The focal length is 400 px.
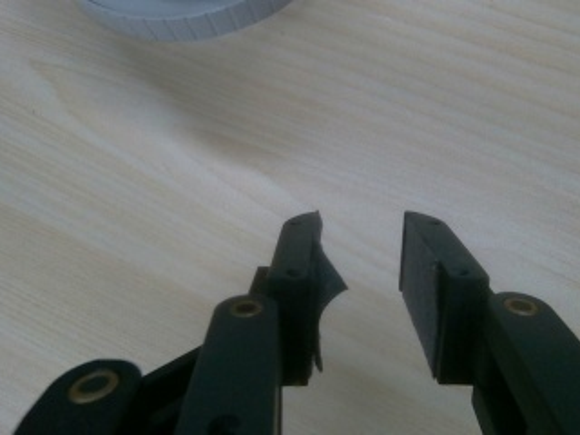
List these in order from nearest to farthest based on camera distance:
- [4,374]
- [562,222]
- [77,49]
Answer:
1. [562,222]
2. [4,374]
3. [77,49]

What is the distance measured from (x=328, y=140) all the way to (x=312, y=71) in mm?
35

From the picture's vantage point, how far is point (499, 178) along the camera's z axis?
16.0cm

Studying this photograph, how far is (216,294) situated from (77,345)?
66 mm

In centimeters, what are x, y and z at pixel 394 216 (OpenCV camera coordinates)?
(4.5, 0.0, 16.6)

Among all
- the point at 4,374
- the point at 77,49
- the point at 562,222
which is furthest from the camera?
the point at 77,49

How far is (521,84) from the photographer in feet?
0.543

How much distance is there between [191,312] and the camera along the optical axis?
17.5cm

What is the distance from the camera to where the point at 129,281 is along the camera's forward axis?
0.600ft

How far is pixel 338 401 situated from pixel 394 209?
0.082 m

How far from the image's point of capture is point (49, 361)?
18.3 cm

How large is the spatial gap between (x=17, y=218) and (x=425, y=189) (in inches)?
7.51

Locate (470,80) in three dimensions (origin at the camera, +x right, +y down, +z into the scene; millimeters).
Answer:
(81, -62, 170)

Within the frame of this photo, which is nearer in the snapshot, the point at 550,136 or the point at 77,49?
the point at 550,136

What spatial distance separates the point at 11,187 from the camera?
20.2cm

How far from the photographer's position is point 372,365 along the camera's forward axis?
157 millimetres

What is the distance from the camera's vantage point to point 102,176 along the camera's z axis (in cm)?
19.5

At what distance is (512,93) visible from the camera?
16.6cm

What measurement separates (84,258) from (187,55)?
0.108 m

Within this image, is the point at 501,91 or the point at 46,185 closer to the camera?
the point at 501,91

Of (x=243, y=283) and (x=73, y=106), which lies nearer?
(x=243, y=283)

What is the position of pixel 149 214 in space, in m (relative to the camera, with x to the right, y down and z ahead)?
(-0.064, -0.001, 0.187)

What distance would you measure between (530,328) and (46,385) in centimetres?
19.6
